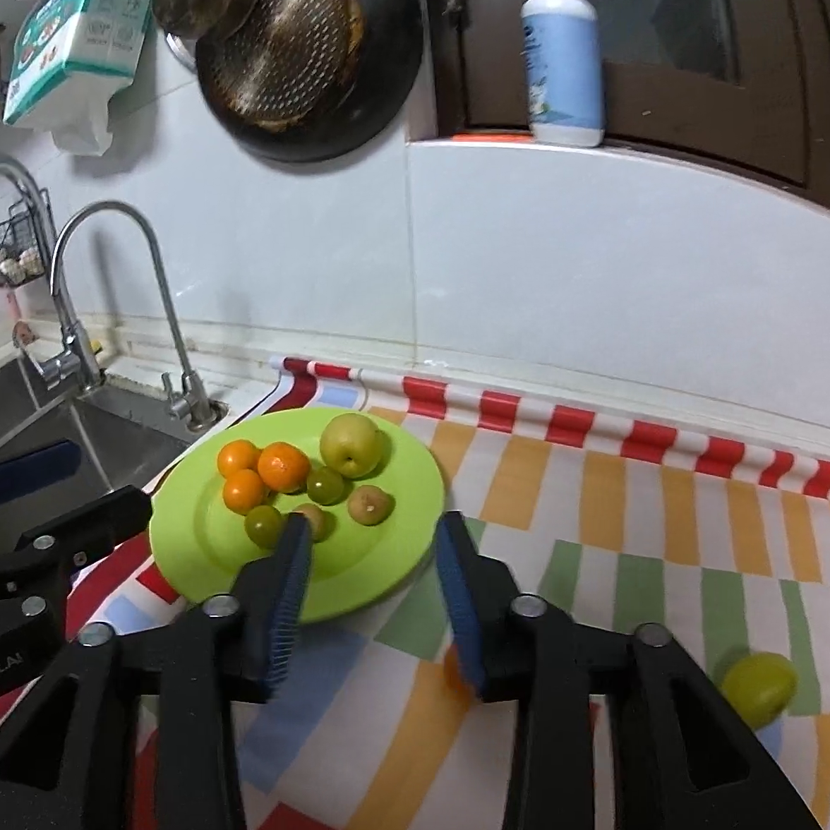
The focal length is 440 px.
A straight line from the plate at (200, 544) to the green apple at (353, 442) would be 13.5 cm long.
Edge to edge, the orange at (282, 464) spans 3.8 cm.
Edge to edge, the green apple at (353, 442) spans 4.7 cm.
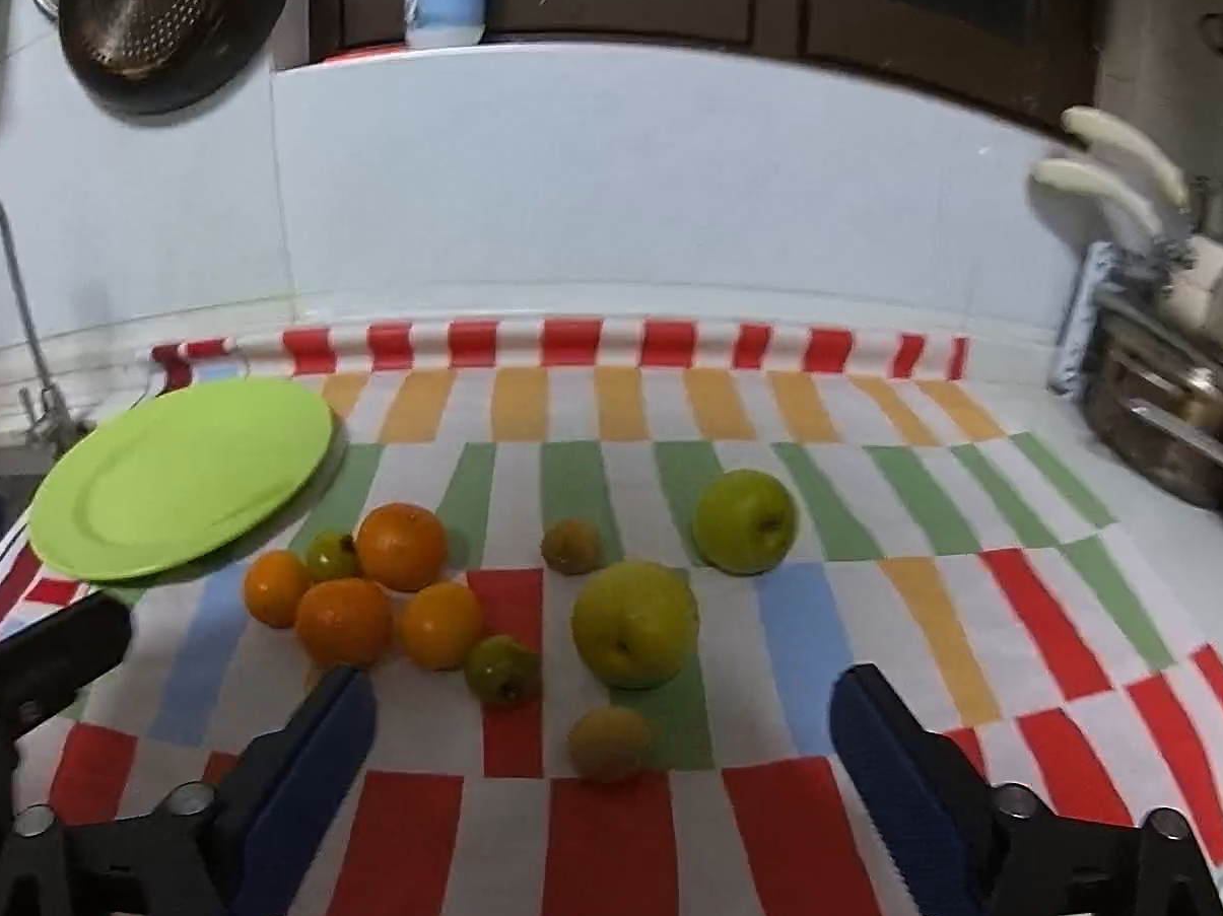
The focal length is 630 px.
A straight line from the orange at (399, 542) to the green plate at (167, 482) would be 20.4 cm long.
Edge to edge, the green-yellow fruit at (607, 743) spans 2.8 cm.
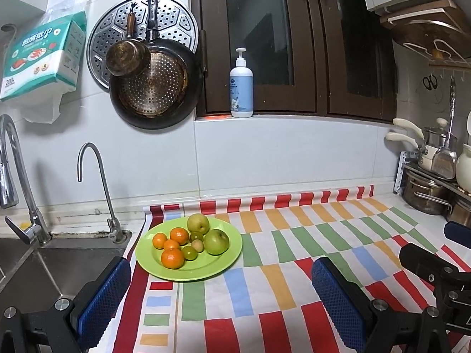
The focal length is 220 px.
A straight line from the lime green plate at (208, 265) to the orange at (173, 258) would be 6.6 cm long.
